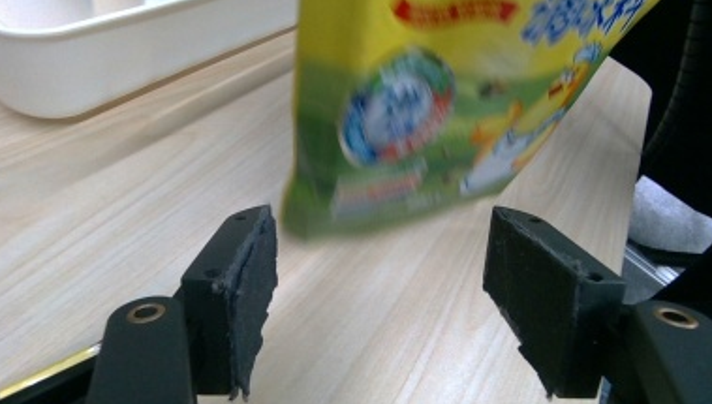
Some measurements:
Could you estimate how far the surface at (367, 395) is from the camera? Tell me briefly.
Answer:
About 16.0 centimeters from the camera.
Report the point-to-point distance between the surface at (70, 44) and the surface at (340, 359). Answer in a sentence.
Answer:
It's about 16.0 centimeters.
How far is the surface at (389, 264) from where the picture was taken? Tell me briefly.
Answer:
Approximately 20.0 centimeters.
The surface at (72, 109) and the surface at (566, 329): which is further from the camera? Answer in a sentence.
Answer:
I'd go with the surface at (72, 109).
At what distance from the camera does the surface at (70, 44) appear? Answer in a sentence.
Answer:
I'd say 15.1 centimeters.
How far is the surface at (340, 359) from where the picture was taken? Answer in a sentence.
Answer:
The surface at (340, 359) sits about 16.4 centimeters away.
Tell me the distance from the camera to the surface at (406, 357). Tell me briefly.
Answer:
17.4 centimeters.
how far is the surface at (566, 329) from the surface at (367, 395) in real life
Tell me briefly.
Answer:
About 10.6 centimeters.
